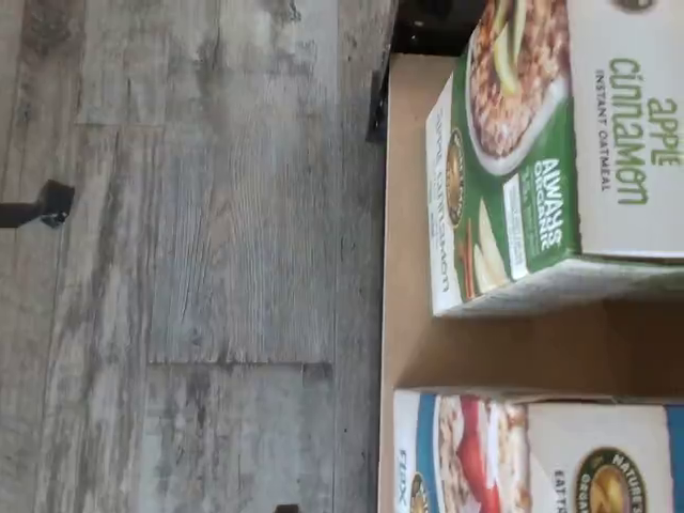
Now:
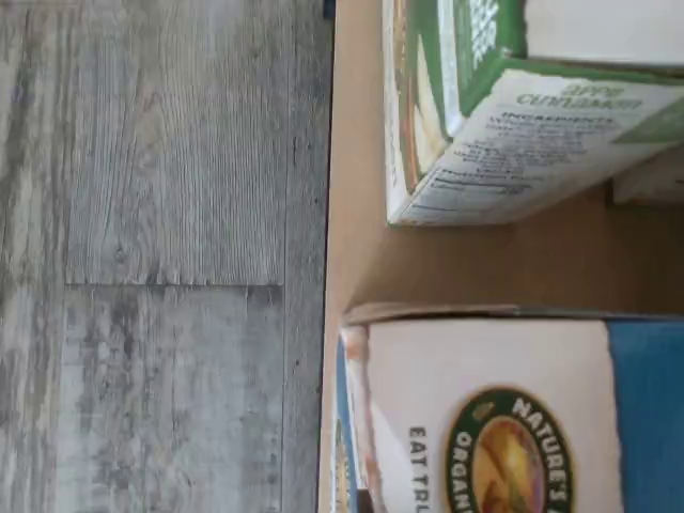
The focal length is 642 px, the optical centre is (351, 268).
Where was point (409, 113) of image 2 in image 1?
[468, 247]
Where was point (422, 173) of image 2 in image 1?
[481, 293]
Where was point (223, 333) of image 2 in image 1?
[282, 405]
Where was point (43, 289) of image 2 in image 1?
[128, 367]
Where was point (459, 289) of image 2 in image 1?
[490, 370]
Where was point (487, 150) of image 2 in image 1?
[538, 287]
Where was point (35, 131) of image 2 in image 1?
[124, 233]
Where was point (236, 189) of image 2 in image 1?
[293, 281]
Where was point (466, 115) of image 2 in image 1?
[531, 272]
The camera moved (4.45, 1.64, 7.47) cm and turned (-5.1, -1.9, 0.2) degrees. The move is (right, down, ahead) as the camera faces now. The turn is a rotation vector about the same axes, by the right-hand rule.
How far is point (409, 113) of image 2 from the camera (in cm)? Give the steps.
In image 1: (468, 247)
Lens distortion: small
Without the rotation = (468, 247) rotated by (5.1, 1.9, -0.2) degrees = (491, 189)
Shift in x = 491 − 409 = 82 px
Pixels from centre = 491 − 351 = 140 px
Depth = (focal length × move right − pixels from centre × move ahead) ÷ shift = (642 × 4.45 − 140 × 7.47) ÷ 82 = (2856.9 − 1045.8) ÷ 82 = 1811.1 ÷ 82 = 22.1 cm
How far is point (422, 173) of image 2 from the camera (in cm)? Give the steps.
In image 1: (481, 293)
Lens distortion: small
Without the rotation = (481, 293) rotated by (5.1, 1.9, -0.2) degrees = (503, 235)
Shift in x = 503 − 422 = 81 px
Pixels from centre = 503 − 351 = 152 px
Depth = (focal length × move right − pixels from centre × move ahead) ÷ shift = (642 × 4.45 − 152 × 7.47) ÷ 81 = (2856.9 − 1135.44) ÷ 81 = 1721.46 ÷ 81 = 21.3 cm
